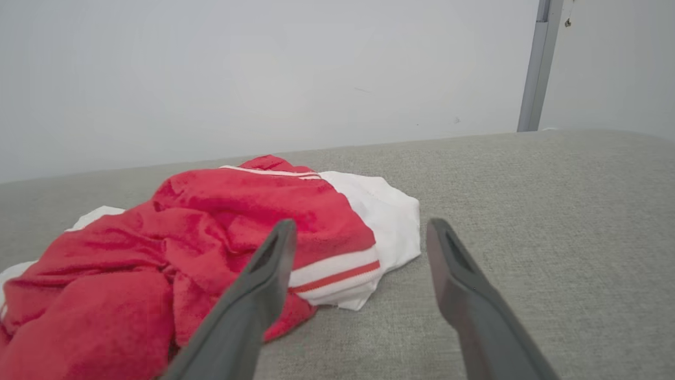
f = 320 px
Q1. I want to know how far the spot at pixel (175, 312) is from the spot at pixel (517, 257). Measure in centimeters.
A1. approximately 19.0 centimeters

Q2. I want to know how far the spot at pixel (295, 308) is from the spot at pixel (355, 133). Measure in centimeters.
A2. approximately 36.6 centimeters

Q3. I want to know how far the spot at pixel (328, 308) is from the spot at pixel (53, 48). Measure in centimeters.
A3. approximately 53.7 centimeters

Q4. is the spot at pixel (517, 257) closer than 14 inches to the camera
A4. yes

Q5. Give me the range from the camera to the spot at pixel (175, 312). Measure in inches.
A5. approximately 6.0 inches

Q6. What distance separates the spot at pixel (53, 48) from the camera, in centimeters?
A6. approximately 43.8 centimeters

